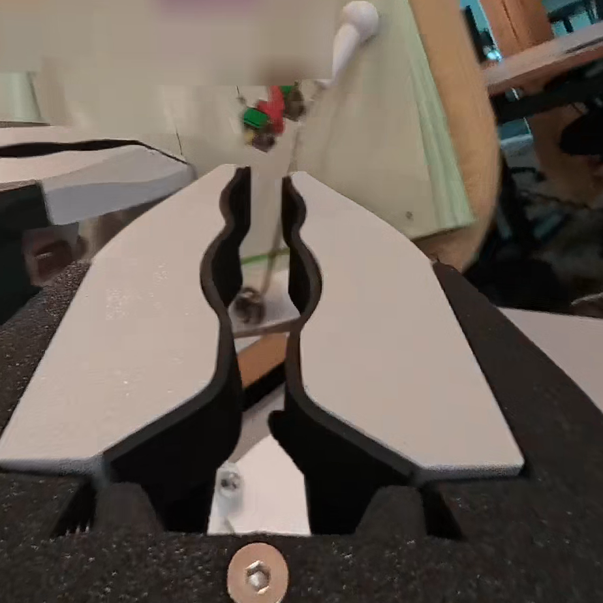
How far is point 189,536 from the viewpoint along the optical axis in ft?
0.19

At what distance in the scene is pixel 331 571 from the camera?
55 millimetres

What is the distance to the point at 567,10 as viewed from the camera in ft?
11.09

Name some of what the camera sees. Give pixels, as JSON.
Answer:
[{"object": "wire", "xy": [353, 30]}]

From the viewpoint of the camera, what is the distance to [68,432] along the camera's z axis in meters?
0.07

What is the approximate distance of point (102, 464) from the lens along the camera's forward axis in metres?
0.07

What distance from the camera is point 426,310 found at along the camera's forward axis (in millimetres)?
88

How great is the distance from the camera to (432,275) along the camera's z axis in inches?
3.72
